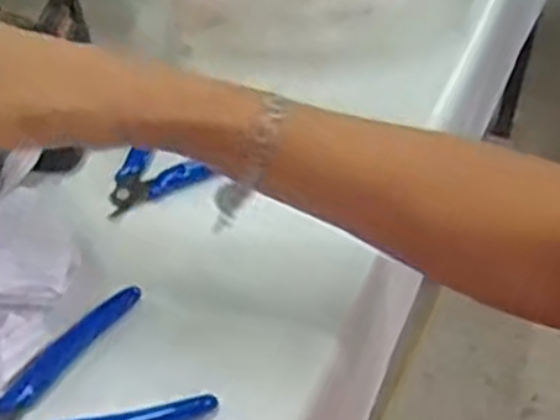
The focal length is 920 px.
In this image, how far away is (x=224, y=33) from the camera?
605 millimetres

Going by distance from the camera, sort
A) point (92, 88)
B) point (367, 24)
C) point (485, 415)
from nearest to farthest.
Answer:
point (92, 88)
point (367, 24)
point (485, 415)

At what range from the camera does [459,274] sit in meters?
0.410

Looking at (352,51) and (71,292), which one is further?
(352,51)

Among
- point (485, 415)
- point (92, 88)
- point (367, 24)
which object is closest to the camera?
point (92, 88)

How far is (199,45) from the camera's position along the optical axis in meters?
0.613

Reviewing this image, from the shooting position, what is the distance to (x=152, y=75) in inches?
14.02

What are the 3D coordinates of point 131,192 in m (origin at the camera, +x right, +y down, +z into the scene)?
(-0.087, -0.011, 0.538)

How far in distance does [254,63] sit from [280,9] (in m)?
0.048

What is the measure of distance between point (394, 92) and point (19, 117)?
0.352 meters

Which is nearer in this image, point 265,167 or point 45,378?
point 265,167

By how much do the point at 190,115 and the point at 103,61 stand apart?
1.58 inches

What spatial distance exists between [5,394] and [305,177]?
0.190 metres

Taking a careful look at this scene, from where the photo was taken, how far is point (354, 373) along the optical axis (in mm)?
471

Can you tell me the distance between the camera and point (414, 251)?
406 millimetres

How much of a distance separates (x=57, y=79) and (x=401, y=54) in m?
0.336

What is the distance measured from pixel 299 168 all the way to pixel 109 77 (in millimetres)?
86

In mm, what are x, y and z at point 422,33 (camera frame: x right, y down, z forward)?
(99, -122, 633)

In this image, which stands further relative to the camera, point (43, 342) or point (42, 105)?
point (43, 342)

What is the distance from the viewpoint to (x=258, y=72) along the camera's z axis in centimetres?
63.1

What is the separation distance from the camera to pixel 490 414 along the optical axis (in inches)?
50.16

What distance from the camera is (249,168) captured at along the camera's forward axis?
0.385m

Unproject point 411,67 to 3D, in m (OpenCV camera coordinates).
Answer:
(0.093, -0.101, 0.646)
